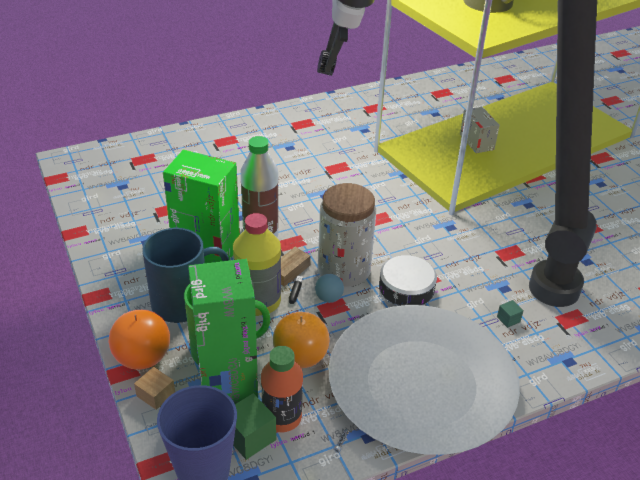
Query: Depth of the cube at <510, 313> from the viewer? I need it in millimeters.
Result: about 1150 mm
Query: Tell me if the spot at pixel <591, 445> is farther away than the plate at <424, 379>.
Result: yes
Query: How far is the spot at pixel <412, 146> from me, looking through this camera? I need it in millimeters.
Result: about 1481 mm
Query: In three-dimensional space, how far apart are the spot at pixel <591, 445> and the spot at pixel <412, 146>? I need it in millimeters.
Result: about 804 mm
